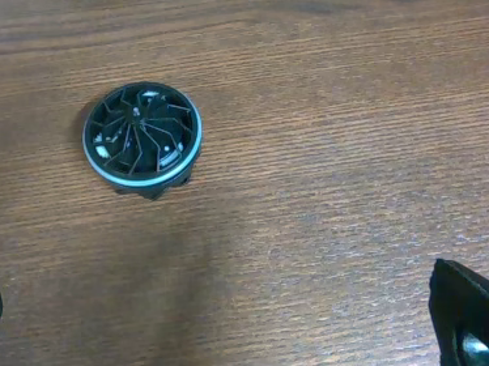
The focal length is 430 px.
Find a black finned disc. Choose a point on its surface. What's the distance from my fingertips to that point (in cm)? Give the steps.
Where the fingertips would meet: at (201, 287), depth ≈ 9.5 cm
Black finned disc: at (141, 140), depth ≈ 18.4 cm
Ahead = object depth − fingertip depth = 18.4 − 9.5 = 8.9 cm
Right of the fingertips ≈ -2.6 cm
Down from the fingertips ≈ -3.1 cm
Distance = √(ahead² + right² + down²) = √(8.9² + (-2.6)² + (-3.1)²) = 9.8 cm
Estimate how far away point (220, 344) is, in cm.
16.5
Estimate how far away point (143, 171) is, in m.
0.179
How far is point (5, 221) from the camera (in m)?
0.191
